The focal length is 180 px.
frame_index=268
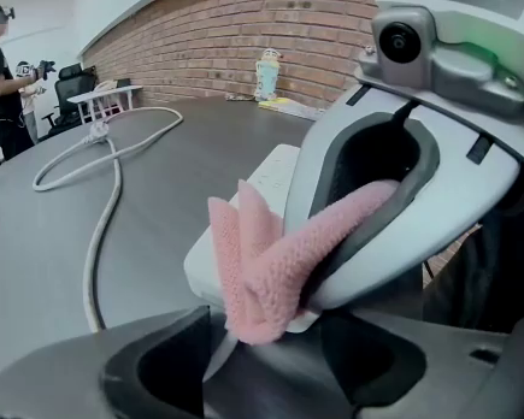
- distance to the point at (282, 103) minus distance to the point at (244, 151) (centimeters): 36.8
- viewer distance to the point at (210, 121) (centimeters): 41.6
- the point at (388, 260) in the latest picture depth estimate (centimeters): 6.6
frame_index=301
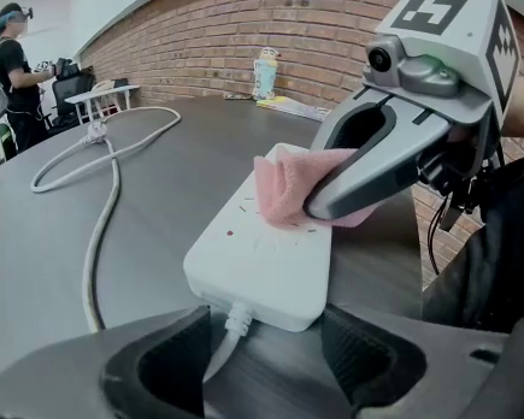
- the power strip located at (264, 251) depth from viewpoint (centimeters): 11.0
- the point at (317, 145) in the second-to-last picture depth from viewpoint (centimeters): 10.7
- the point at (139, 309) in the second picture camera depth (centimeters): 9.6
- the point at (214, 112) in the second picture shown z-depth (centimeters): 48.7
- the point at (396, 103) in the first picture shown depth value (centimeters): 8.4
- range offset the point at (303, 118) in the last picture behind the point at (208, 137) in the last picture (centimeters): 23.4
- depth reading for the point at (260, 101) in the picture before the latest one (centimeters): 65.3
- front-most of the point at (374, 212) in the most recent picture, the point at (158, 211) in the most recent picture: point at (158, 211) in the most recent picture
